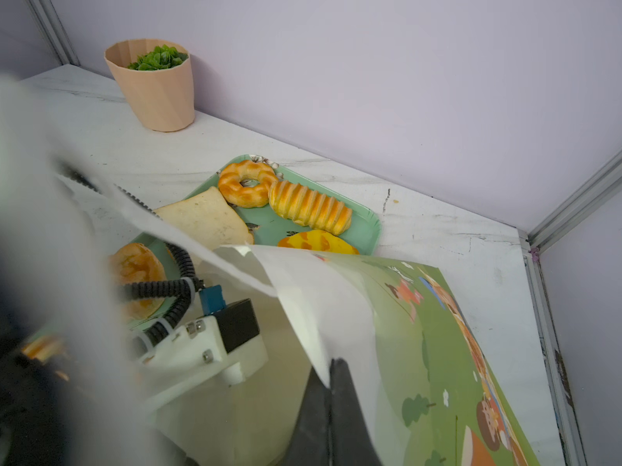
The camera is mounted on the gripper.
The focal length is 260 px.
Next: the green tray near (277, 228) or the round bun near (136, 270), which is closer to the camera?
The round bun.
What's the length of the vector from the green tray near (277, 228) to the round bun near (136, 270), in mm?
~198 mm.
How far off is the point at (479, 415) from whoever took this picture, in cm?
~19.9 cm.
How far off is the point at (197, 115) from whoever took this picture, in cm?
~60.6 cm.
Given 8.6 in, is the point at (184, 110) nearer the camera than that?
Nope.
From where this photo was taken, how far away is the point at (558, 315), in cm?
~44.6 cm.
